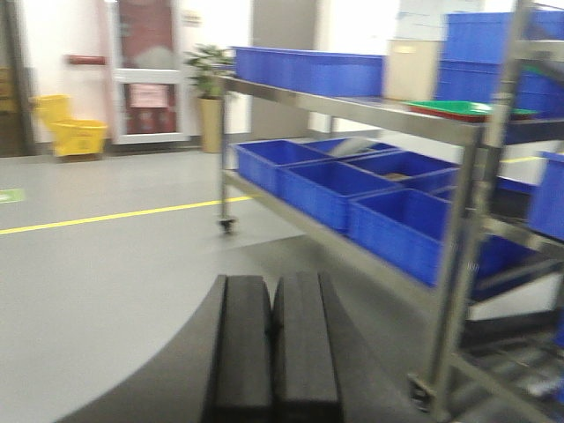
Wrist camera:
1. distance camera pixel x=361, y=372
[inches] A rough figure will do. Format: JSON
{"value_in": 3}
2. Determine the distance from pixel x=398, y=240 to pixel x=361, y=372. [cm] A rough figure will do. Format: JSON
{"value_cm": 138}
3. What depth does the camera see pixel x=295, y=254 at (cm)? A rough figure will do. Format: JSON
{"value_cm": 231}
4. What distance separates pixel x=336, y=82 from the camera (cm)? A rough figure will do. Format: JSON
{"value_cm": 174}
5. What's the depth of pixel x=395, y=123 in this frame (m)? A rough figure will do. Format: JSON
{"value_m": 1.27}
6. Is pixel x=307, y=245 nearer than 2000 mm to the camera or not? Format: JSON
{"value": false}
